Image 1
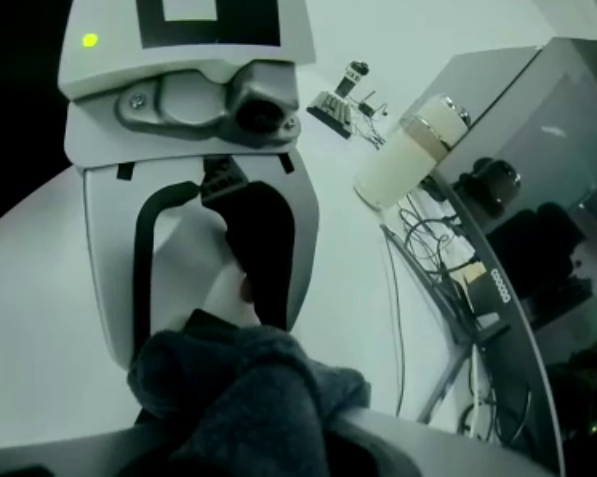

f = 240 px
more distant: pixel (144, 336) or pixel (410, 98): pixel (410, 98)
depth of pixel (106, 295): 77 mm
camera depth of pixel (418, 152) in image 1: 351 mm
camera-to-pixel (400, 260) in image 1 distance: 350 mm
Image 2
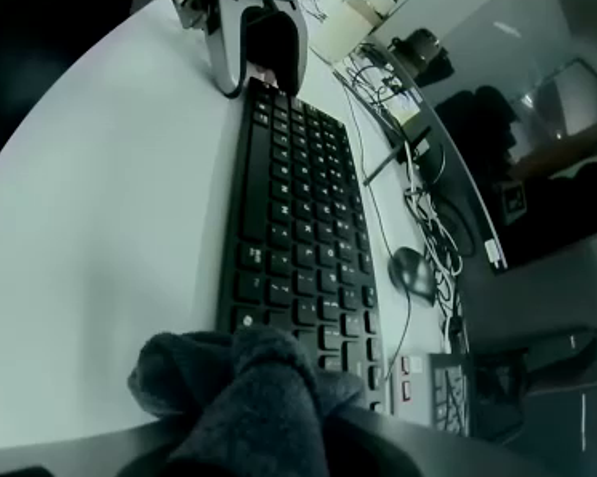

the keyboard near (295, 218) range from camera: 176 mm
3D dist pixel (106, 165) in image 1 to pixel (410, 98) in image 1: 1885 mm
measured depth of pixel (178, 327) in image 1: 126 mm
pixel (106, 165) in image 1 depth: 76 mm
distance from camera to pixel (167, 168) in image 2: 146 mm
